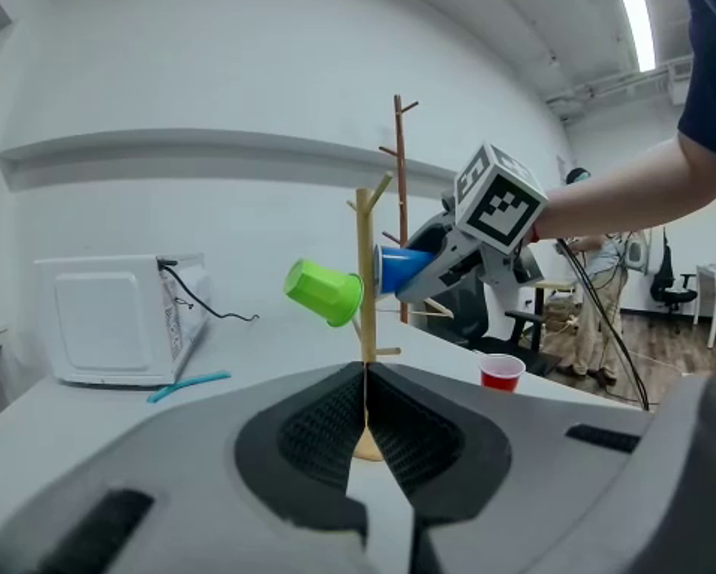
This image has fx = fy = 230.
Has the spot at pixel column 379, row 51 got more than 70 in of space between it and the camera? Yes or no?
No.

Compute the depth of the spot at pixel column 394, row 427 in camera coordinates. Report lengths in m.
0.093 m.

